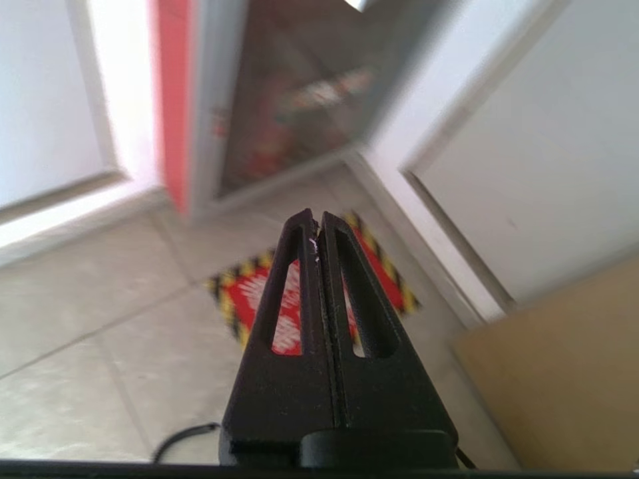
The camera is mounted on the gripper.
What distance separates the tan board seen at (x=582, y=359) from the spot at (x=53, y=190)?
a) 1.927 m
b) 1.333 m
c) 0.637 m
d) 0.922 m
b)
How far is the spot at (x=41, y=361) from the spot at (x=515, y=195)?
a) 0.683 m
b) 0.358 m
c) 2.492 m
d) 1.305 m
d)
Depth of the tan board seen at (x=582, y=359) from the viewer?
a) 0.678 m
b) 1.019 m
b)
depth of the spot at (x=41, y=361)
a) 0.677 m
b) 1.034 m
b)
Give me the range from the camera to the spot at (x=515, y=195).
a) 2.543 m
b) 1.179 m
b)
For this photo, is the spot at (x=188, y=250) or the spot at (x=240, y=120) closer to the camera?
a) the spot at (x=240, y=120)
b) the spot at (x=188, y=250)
a)
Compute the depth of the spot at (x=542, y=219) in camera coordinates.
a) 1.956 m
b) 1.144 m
b)
